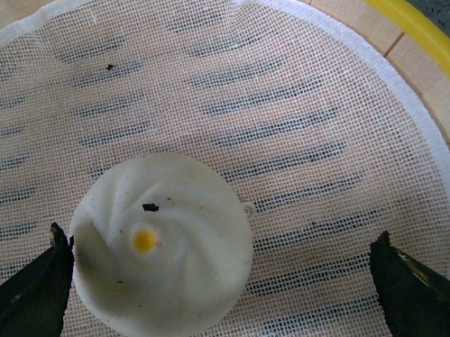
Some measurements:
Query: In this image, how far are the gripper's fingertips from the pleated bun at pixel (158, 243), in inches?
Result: About 0.8 in from the pleated bun at pixel (158, 243).
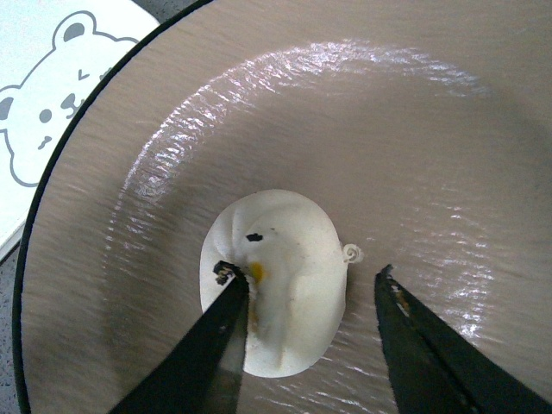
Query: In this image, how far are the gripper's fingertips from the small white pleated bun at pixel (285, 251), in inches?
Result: About 0.6 in from the small white pleated bun at pixel (285, 251).
